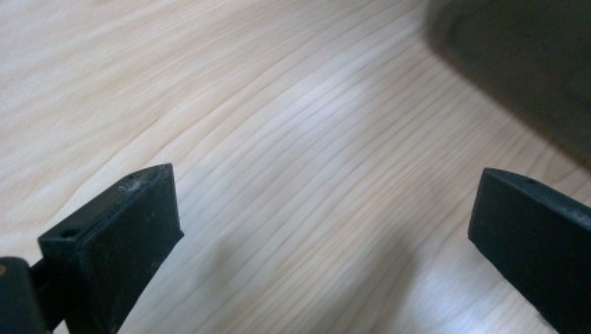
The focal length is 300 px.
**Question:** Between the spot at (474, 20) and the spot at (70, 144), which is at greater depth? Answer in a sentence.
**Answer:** Of the spot at (474, 20) and the spot at (70, 144), the more remote from the camera is the spot at (474, 20).

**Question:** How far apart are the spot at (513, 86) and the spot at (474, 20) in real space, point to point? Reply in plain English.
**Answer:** Straight-line distance, the spot at (513, 86) to the spot at (474, 20): 48 millimeters.

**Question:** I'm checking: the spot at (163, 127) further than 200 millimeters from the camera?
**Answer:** no

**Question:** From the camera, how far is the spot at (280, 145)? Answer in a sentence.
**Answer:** The spot at (280, 145) lies at roughly 135 millimeters from the camera.

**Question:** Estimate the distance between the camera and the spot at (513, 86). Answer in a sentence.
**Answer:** The camera is separated from the spot at (513, 86) by 151 millimeters.

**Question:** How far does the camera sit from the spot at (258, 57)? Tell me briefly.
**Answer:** The spot at (258, 57) sits 157 millimeters from the camera.

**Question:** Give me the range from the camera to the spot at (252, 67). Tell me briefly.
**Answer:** The scene depth at the spot at (252, 67) is 154 millimeters.

